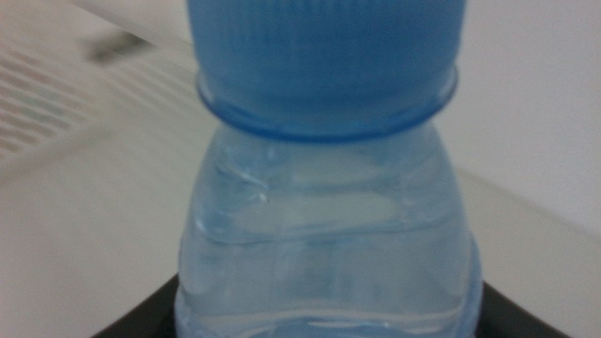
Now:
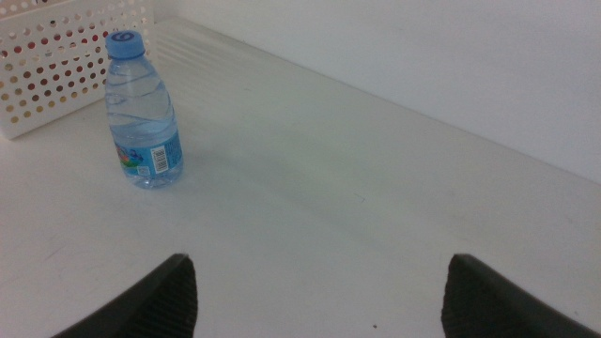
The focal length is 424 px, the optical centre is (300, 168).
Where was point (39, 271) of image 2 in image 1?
out of view
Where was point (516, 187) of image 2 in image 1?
out of view
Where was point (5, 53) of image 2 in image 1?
out of view
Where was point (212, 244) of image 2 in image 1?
out of view
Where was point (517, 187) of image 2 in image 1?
out of view
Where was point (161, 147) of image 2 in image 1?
out of view
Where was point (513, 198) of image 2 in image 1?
out of view
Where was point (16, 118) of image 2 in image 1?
out of view
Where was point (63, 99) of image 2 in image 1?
out of view
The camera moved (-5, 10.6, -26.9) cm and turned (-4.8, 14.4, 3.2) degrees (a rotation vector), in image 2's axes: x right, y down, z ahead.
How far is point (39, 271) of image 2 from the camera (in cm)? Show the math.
Match in image 1: out of view, so can't triangulate
Depth by eye ≈ 38.8 cm
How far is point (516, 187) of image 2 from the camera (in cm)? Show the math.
Match in image 1: out of view, so can't triangulate
Depth by eye ≈ 50.2 cm
